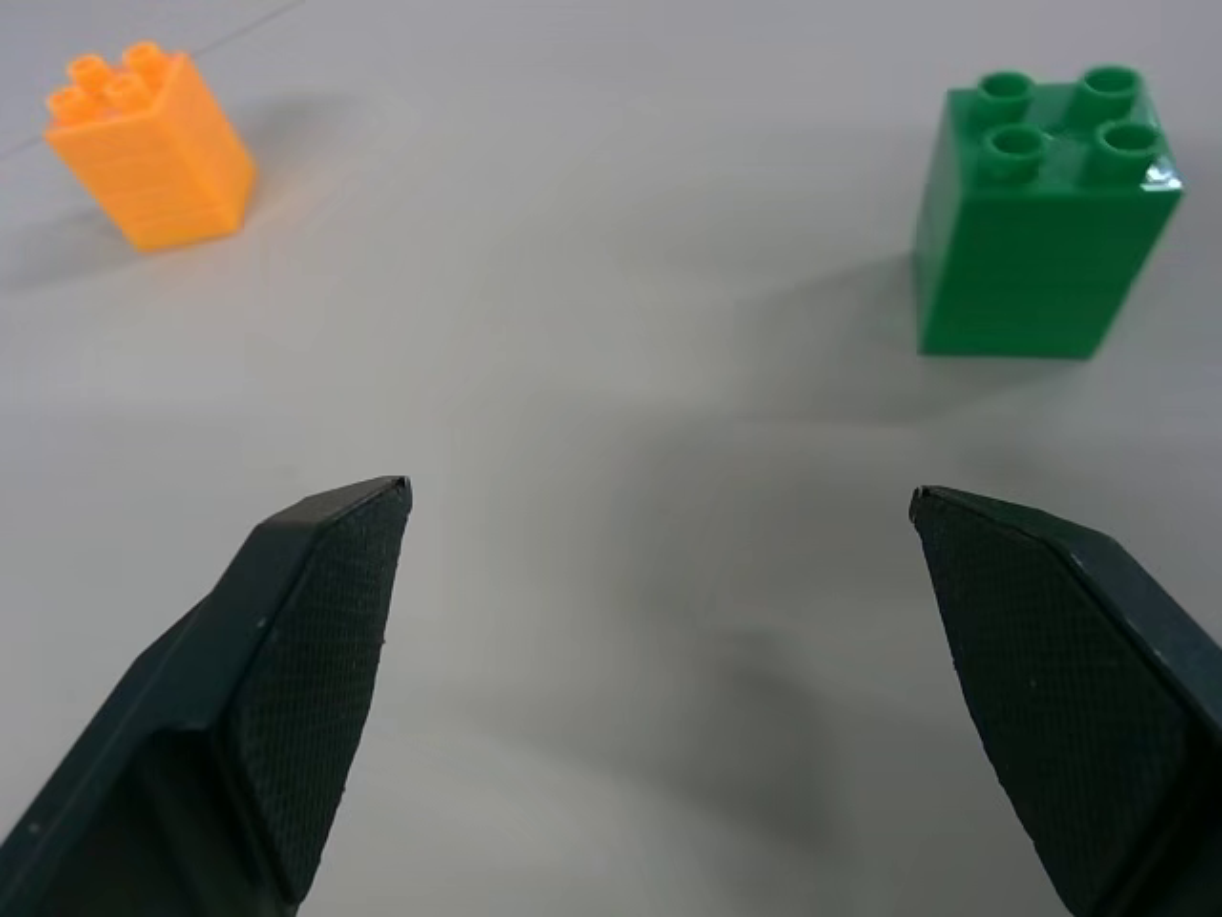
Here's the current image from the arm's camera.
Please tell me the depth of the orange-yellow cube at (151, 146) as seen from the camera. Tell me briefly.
About 19.3 cm.

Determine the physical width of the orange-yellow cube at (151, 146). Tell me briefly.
Approximately 4.2 cm.

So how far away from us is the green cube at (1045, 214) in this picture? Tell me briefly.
12.1 cm or so.

